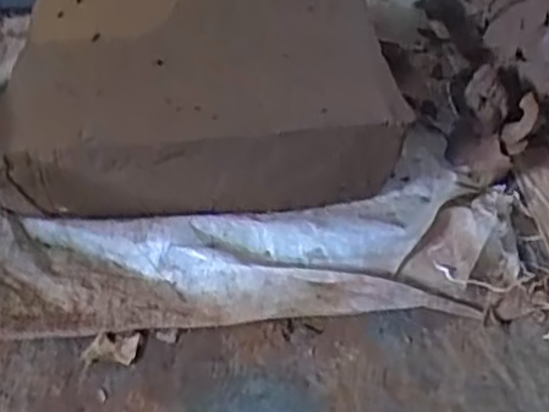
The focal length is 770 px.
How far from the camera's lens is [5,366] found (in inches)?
21.86

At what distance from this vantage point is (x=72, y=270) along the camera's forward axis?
615 millimetres

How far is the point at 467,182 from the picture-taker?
709 mm

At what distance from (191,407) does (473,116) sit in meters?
0.364

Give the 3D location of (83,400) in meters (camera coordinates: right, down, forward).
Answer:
(-0.135, 0.138, 0.543)

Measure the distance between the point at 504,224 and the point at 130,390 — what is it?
343 millimetres

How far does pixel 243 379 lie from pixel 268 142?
0.182m

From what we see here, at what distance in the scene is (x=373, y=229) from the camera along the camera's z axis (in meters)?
0.643

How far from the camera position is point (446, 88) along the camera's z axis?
79.3cm

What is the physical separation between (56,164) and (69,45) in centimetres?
14.3

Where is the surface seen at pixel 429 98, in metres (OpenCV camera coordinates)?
(0.161, -0.111, 0.800)

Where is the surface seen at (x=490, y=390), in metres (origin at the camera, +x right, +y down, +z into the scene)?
(0.159, 0.136, 0.567)

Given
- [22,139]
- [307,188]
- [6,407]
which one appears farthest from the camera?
[307,188]

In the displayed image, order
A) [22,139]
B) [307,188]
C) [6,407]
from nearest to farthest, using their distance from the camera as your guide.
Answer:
[6,407] → [22,139] → [307,188]

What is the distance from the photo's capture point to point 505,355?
594 millimetres

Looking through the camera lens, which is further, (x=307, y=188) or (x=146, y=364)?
(x=307, y=188)

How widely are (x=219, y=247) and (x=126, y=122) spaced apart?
0.124 meters

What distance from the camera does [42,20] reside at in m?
0.710

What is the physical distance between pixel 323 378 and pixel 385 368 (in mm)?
48

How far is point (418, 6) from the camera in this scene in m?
0.952

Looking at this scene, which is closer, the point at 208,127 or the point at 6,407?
the point at 6,407

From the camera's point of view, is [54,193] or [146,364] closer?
[146,364]

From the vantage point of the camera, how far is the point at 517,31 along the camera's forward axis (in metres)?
0.833
